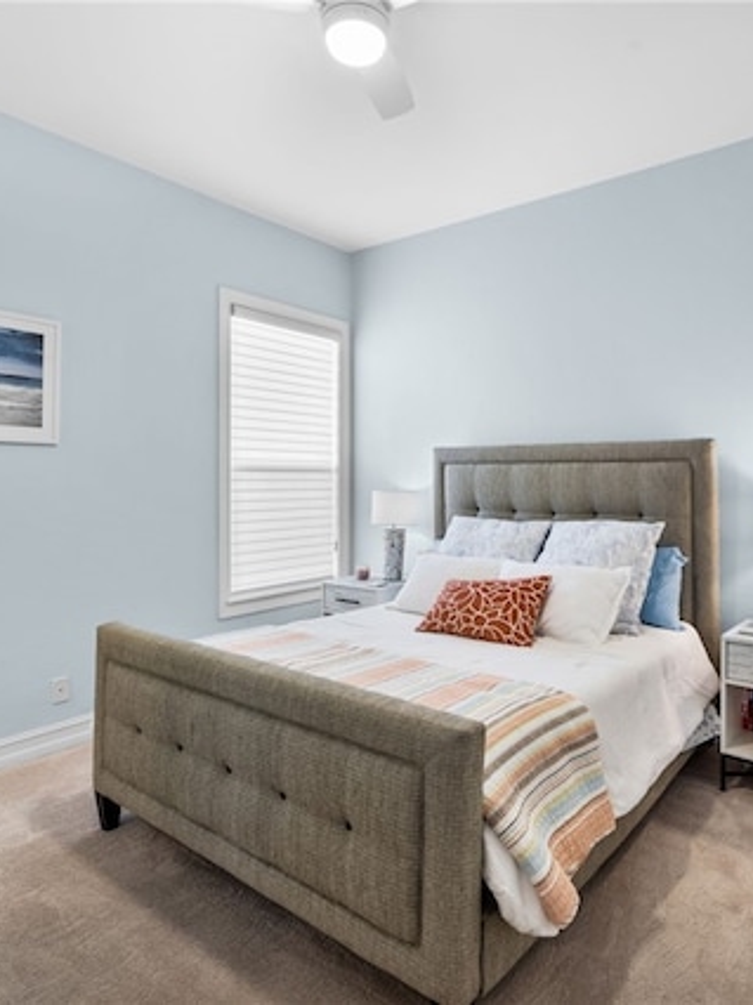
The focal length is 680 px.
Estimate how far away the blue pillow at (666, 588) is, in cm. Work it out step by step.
Endpoints: (671, 546), (659, 628)
Physical size ≈ 37.1 cm
Size in pixels = sqrt((671 - 659)^2 + (628 - 546)^2) = 83 px
Depth = focal length * physical size / size in pixels = 680 * 37.1 / 83 = 304.0 cm
